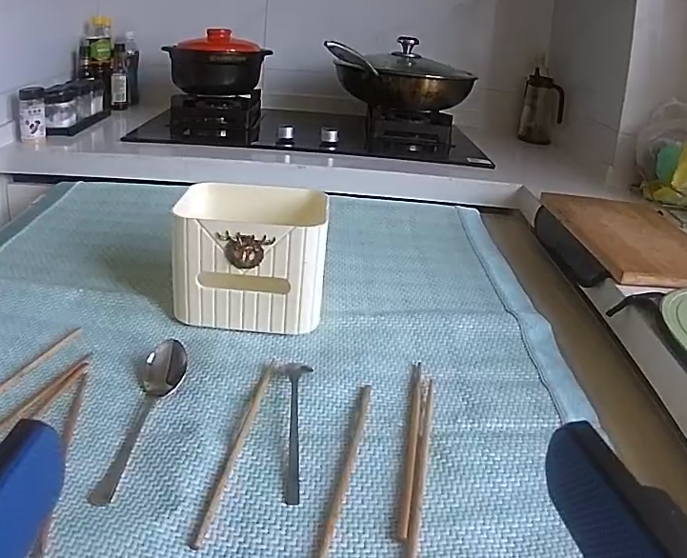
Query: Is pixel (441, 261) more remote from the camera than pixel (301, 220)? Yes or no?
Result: Yes
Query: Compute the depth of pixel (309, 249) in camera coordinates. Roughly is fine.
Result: Roughly 590 millimetres from the viewpoint.
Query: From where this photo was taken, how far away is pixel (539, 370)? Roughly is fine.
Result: It's 608 millimetres away.
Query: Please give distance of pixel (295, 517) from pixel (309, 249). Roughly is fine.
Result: It's about 277 millimetres.
